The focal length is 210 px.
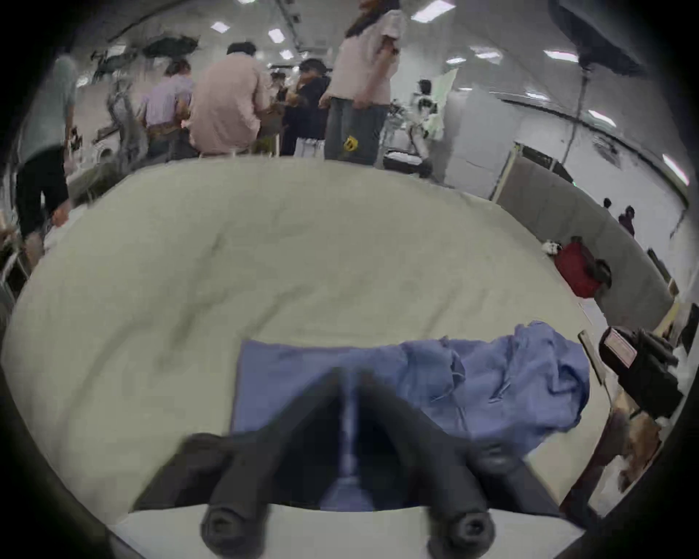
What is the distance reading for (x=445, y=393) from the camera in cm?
15.2

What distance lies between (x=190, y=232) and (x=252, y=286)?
7.77 inches

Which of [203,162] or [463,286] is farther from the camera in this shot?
[203,162]

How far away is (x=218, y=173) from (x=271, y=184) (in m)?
0.24

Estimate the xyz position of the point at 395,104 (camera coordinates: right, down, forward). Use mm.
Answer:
(580, -2255, 1993)

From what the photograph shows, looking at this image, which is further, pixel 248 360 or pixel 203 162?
pixel 203 162

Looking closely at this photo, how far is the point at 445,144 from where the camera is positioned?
2.61 meters

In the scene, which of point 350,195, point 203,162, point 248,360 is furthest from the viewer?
point 203,162

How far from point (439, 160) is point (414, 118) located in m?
0.94

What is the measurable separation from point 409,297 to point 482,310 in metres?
0.14

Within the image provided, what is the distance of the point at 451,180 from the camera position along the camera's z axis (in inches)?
108.78

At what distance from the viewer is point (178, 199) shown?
382 mm

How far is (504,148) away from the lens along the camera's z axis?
87.09 inches

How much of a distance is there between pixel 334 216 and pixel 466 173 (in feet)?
10.75

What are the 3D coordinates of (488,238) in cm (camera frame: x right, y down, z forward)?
(43.2, -12.9, 54.5)

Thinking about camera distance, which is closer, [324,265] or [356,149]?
[324,265]

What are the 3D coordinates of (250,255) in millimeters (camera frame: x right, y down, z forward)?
(-148, -37, 286)

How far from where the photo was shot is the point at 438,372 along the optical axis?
0.15m

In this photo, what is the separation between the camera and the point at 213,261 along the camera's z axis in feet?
0.86

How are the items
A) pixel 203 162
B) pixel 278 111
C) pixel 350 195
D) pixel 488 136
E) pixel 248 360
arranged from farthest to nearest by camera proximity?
pixel 488 136, pixel 278 111, pixel 203 162, pixel 350 195, pixel 248 360

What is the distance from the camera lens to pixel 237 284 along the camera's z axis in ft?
0.79

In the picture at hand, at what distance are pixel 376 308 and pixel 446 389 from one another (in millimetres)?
134

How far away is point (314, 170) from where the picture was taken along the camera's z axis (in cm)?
65.2
